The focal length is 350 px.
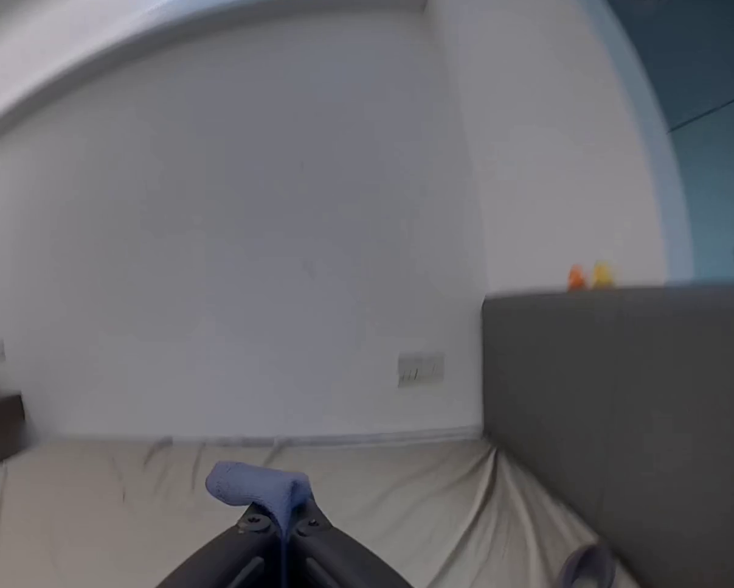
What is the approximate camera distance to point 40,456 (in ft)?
3.022

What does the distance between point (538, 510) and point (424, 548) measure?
0.320 meters

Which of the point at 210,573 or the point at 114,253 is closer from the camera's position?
the point at 210,573

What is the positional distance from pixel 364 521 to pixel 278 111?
4.850 ft

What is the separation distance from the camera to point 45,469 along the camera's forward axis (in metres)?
0.812

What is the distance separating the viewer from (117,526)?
58.3 centimetres

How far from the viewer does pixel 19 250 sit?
116.9cm

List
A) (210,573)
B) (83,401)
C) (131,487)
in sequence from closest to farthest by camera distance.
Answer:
(210,573), (131,487), (83,401)

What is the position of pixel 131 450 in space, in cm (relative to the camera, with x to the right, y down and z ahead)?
(-97.6, 64.1, 110.4)

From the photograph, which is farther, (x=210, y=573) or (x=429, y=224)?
(x=429, y=224)

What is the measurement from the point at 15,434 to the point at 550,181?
2.506 meters

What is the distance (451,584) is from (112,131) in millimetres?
2058

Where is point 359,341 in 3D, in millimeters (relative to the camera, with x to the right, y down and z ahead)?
(-25, 174, 1264)

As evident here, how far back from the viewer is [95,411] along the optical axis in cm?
115.8

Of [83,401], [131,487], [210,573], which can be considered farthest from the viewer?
[83,401]

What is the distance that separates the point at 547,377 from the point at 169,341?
132.1cm

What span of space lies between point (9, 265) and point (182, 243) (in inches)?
45.06

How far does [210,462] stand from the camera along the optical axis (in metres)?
1.048

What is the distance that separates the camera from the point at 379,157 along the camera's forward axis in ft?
4.286

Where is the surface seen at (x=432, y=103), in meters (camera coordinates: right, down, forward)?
(0.304, -0.795, 1.328)

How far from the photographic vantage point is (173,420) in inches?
46.76

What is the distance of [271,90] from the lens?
4.271 feet
